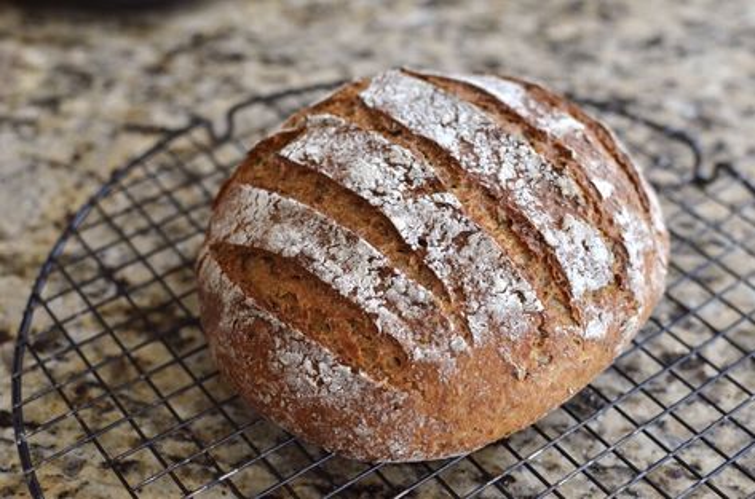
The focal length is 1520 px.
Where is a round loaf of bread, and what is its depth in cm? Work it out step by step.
Location: (428, 265)
Opposite edges: (201, 319), (655, 204)
Size in the image = sqrt((655 - 201)^2 + (319 - 204)^2) = 468 px
Real size ≈ 20.5 cm
Distance = focal length * real size / size in the image = 1520 * 20.5 / 468 = 66.6 cm
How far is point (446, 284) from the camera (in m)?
0.648
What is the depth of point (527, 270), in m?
0.660
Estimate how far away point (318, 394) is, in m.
0.649
